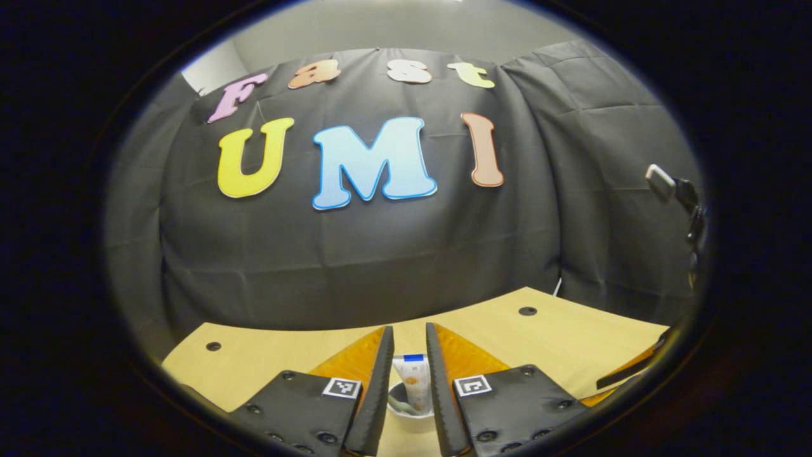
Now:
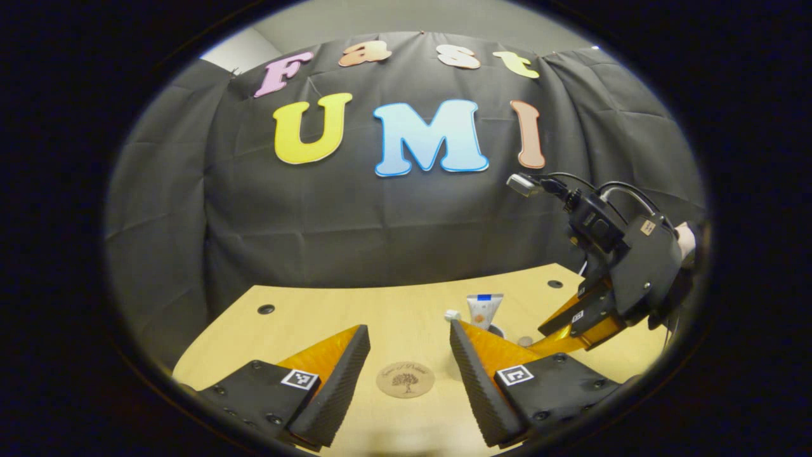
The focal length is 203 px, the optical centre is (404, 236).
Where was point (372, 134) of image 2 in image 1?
[311, 162]
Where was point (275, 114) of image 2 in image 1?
[221, 142]
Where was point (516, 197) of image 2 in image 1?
[473, 220]
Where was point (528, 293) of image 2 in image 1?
[496, 326]
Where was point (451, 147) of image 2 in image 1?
[395, 171]
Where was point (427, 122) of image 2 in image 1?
[369, 145]
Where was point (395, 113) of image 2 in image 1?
[335, 137]
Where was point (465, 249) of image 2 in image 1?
[419, 284]
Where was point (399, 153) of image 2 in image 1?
[337, 182]
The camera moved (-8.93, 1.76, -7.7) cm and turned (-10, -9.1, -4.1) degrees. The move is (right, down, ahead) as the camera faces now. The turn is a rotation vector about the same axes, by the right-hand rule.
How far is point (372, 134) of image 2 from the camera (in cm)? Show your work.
Same point in image 1: (311, 162)
Lens distortion: too large to triangulate
Depth by eye: about 68.8 cm
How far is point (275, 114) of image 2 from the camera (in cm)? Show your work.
Same point in image 1: (221, 142)
Lens distortion: too large to triangulate
Depth by eye: about 61.2 cm
